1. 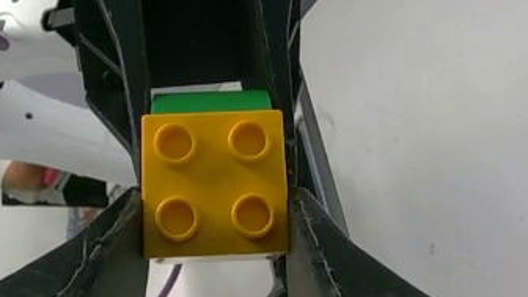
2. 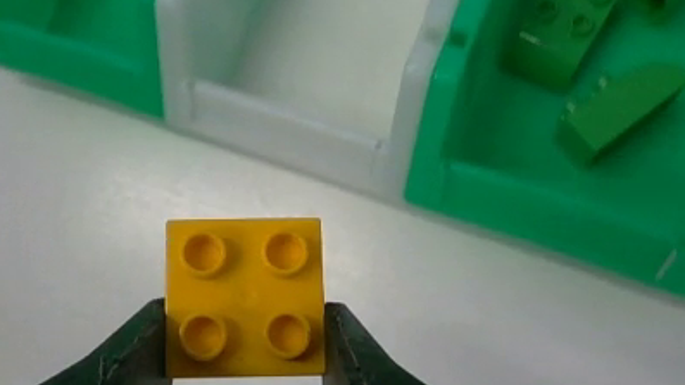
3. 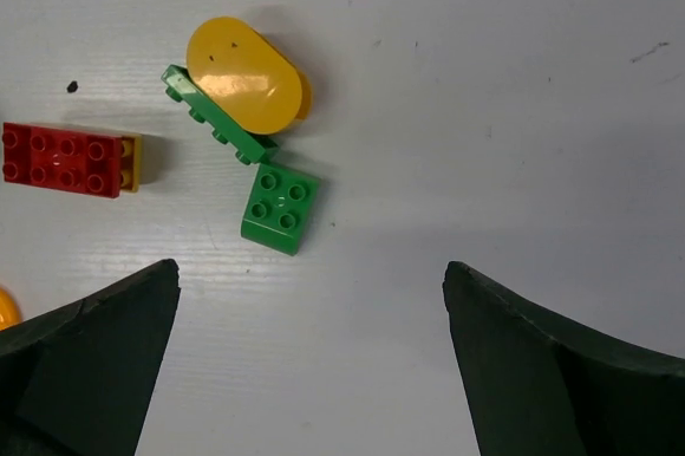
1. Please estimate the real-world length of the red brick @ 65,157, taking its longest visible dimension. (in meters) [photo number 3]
Roughly 0.063 m at its longest.
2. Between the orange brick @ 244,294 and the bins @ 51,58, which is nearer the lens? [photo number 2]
The orange brick sits closer.
